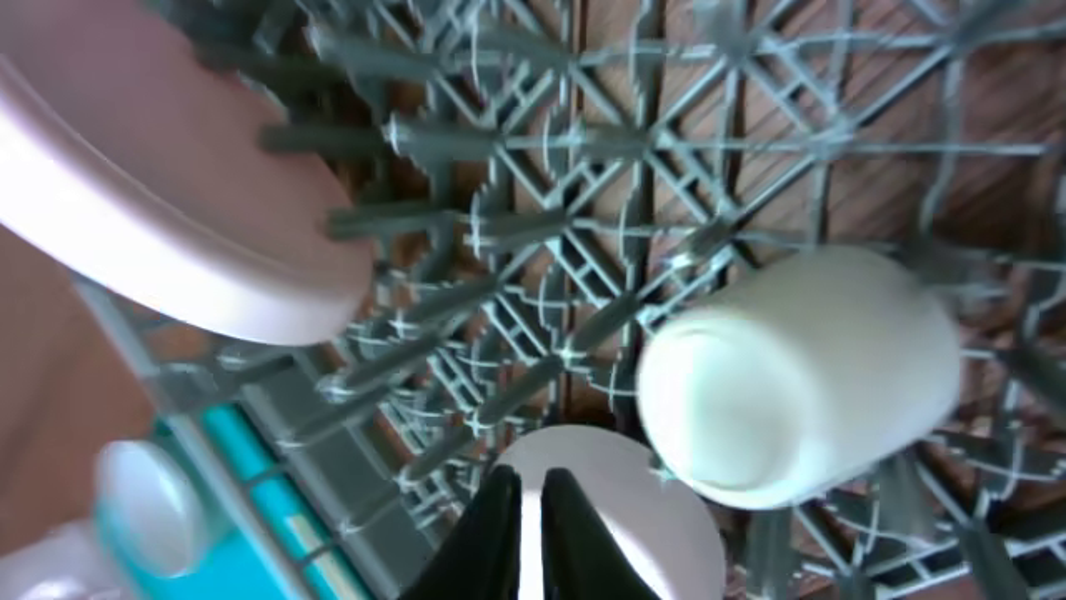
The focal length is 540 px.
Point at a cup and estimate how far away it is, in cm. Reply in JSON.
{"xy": [800, 390], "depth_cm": 14.9}
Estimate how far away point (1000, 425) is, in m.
0.21
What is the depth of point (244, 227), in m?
0.20
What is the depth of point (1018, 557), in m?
0.22
